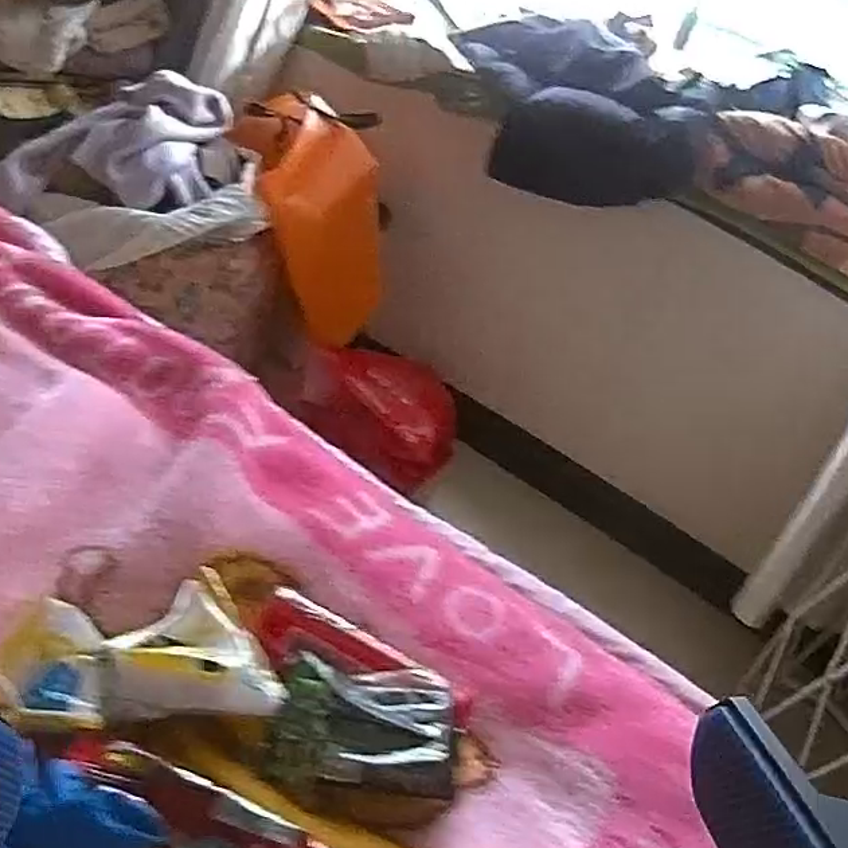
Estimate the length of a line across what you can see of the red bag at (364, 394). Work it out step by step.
True size ≈ 33.6 cm
Edges: (309, 355), (451, 456)
Apparent size = √((451 − 309)² + (456 − 355)²) = 174 px
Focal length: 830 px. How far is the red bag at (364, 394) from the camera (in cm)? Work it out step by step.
Distance from the camera = focal length × true size ÷ apparent size = 830 × 33.6 ÷ 174 = 160.3 cm
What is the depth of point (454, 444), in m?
1.748
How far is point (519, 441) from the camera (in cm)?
168.8
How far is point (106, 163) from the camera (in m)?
1.298
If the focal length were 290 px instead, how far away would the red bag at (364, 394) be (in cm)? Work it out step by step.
Distance from the camera = focal length × true size ÷ apparent size = 290 × 33.6 ÷ 174 = 56.0 cm
